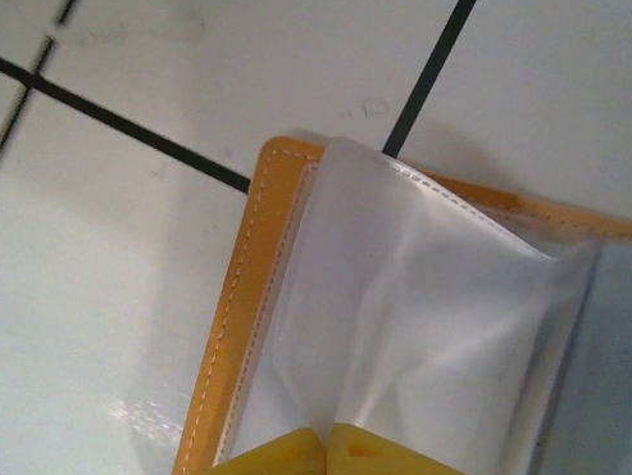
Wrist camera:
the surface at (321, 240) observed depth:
12 cm
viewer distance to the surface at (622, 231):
11 cm
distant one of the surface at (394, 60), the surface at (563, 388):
The surface at (394, 60)
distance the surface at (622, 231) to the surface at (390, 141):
5 cm
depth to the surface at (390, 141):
12 cm
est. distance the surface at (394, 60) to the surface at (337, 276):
5 cm
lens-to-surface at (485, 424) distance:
11 cm
